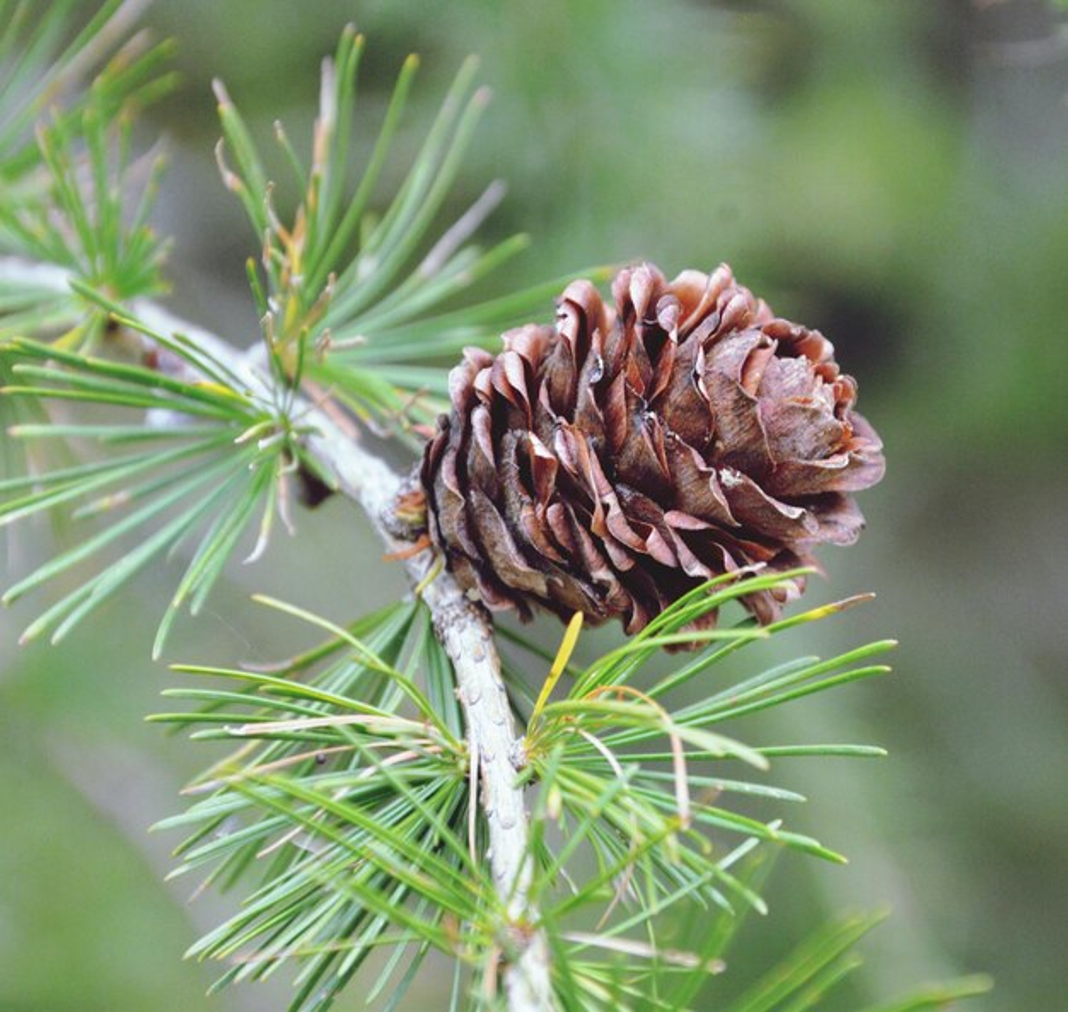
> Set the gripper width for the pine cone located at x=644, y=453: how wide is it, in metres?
0.02 metres
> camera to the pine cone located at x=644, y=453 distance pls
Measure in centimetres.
12 centimetres
